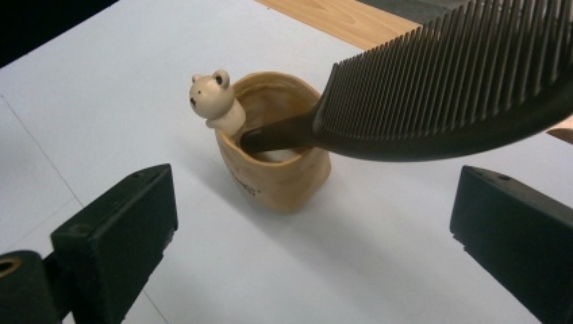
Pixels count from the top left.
(1) I want to know how far the spot at <302, 77> is from the camera. Report lengths in cm.
Solution: 30.4
(2) How far away does the spot at <273, 141> sit from the point where this was shot, in cm?
Solution: 18.4
(3) How far is the spot at <250, 234> from where the picture was taken, in cm?
Solution: 22.4
(4) Estimate the distance from the camera to the spot at <402, 296>. Report lengths in cm.
Solution: 19.1
(5) What's the z-distance of the spot at <395, 269> from the camera, in cm?
Solution: 20.0
